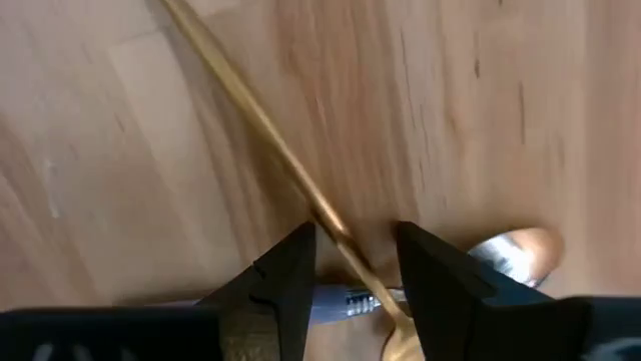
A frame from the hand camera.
The separation between the fingertips and the silver-lavender spoon at column 513, row 251 measures 5.6 cm.
To line the gripper up with the gold spoon at column 263, row 131, it needs to move 2.9 cm left.
The up/down offset of the gold spoon at column 263, row 131 from the tool axis, in the tool frame, is 3.6 cm up.
The range from the camera to the gold spoon at column 263, row 131 is 9.6 cm.
